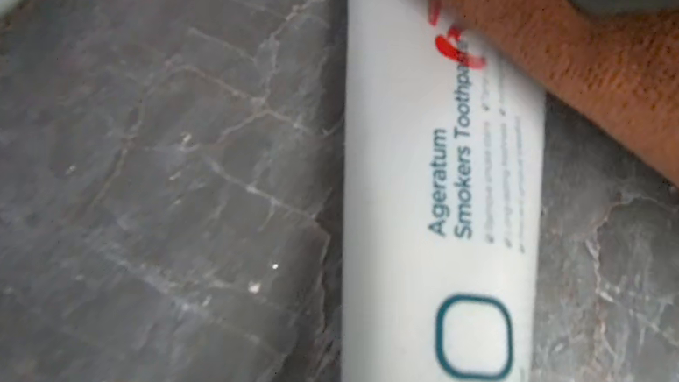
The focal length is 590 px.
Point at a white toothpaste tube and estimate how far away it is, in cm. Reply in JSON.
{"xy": [445, 109], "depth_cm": 9.8}
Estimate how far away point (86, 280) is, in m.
0.10
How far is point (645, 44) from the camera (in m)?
0.09
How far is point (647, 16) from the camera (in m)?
0.09
